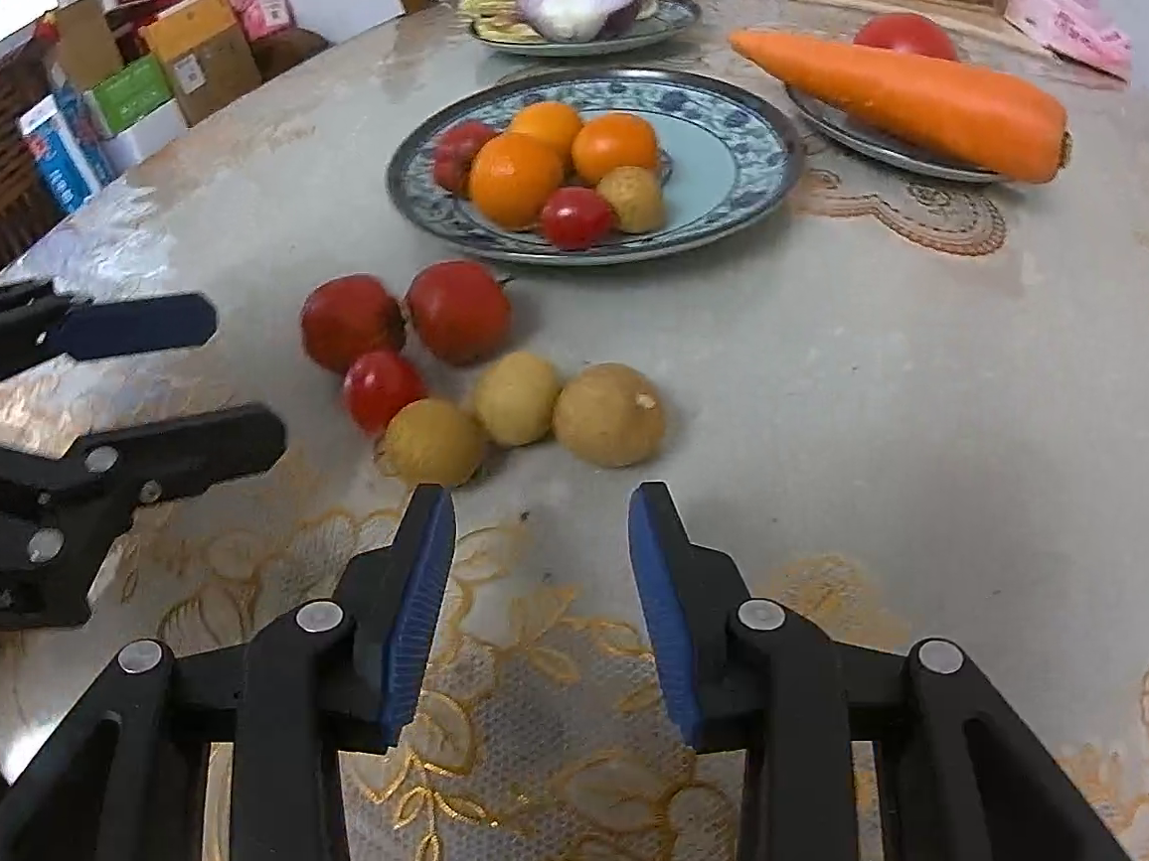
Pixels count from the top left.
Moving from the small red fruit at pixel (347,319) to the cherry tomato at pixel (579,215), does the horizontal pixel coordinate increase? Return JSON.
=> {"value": "yes"}
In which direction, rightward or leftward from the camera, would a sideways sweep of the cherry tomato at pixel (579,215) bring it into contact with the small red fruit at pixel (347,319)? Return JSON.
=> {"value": "leftward"}
